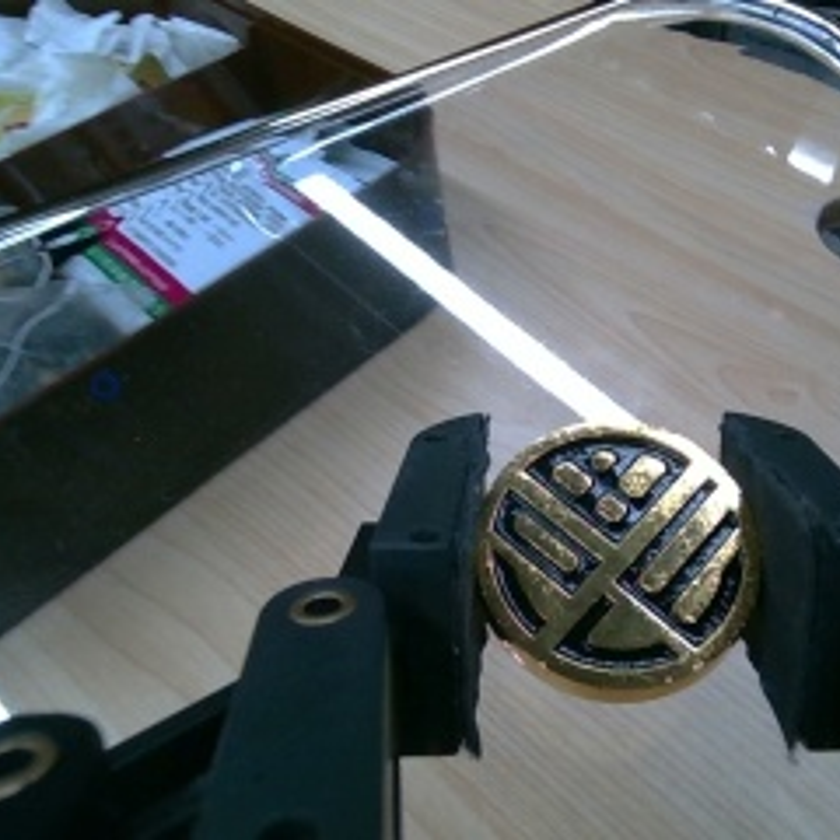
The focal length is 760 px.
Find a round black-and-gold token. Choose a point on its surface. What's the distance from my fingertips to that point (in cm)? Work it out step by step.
Where the fingertips would meet: pixel (597, 464), depth ≈ 11.2 cm
Round black-and-gold token: pixel (617, 575), depth ≈ 8.5 cm
Forward = object depth - fingertip depth = 8.5 - 11.2 = -2.7 cm
Right of the fingertips ≈ 0.0 cm
Down from the fingertips ≈ 1.1 cm
Distance = √(forward² + right² + down²) = √((-2.7)² + 0.0² + 1.1²) = 2.9 cm
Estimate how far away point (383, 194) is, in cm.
24.0
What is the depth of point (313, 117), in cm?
27.9
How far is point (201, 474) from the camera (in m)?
0.235
